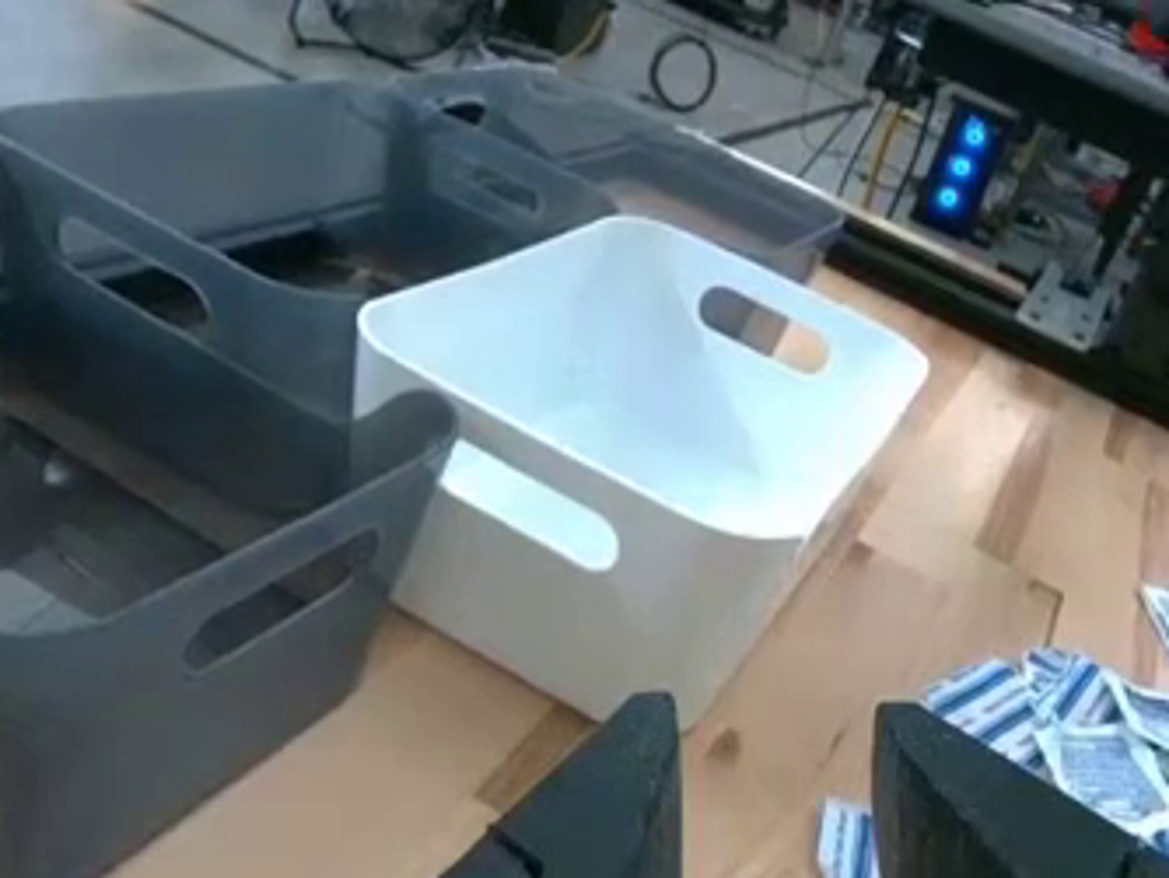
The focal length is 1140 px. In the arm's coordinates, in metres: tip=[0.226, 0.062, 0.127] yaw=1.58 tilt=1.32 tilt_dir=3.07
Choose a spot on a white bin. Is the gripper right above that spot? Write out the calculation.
White bin: at (663, 456)
Where the gripper would land: below the picture
Offset right in the picture: about 0.031 m
Offset up in the picture: about 0.333 m
Picture right, in the arm's axes = (cos(yaw), sin(yaw)) = (cos(1.58), sin(1.58)) = (-0.009, 1.000)
Picture up, in the arm's axes = (-sin(yaw), cos(yaw)) = (-1.000, -0.009)
Move = offset right * picture right + offset up * picture up = 0.031 * (-0.009, 1.000) + 0.333 * (-1.000, -0.009) = (-0.333, 0.028) m
Target = tip + move = (0.226, 0.062) + (-0.333, 0.028) = (-0.107, 0.090) m
Distance to move = sqrt((-0.333)^2 + 0.028^2) = 0.334 m
Lined up (within 0.02 m)? 0.334 >= 0.02, so no
